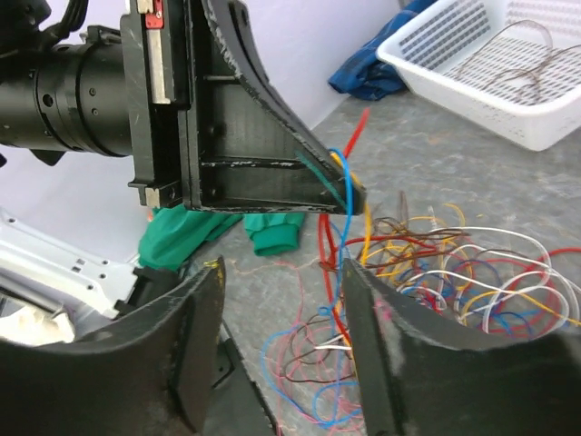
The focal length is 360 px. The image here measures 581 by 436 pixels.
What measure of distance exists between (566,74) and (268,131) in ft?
1.82

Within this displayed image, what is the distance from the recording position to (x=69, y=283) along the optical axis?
0.41 m

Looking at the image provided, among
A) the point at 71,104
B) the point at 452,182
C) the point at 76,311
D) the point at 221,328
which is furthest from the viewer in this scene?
the point at 76,311

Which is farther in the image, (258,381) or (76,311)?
(76,311)

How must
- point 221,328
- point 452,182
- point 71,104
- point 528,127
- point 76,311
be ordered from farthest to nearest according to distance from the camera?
point 76,311, point 221,328, point 452,182, point 528,127, point 71,104

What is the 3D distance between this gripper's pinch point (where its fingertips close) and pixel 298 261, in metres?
0.40

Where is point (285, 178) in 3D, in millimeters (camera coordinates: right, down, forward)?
(-2, -20, 176)

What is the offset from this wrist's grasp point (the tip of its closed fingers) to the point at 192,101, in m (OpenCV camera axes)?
(-0.041, -0.073, 0.008)

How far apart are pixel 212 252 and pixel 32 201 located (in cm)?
34.0

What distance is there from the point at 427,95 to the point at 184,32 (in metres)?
0.55

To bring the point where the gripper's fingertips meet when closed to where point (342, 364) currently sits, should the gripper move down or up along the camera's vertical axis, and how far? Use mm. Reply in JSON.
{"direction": "down", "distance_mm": 150}

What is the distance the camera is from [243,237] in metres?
0.65

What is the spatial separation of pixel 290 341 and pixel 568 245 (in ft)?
1.11

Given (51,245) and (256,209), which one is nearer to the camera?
(256,209)

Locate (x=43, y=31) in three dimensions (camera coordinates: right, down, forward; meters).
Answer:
(-0.123, -0.094, 0.176)

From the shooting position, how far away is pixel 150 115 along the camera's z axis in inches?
5.99

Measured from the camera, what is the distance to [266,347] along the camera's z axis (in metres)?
0.48

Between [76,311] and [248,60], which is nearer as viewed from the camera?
[248,60]

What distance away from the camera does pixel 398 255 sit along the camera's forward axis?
0.47 meters

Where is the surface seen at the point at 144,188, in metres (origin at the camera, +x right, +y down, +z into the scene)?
(-0.063, -0.013, 0.156)

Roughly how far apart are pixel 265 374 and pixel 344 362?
0.358 feet

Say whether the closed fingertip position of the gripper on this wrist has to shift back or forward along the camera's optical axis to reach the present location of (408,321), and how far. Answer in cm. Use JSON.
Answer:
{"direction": "back", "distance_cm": 6.6}

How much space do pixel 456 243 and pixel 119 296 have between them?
0.42m

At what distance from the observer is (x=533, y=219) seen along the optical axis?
1.347 feet

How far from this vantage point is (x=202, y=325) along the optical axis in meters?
0.11

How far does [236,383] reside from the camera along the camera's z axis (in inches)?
18.28

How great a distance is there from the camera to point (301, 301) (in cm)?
49.8
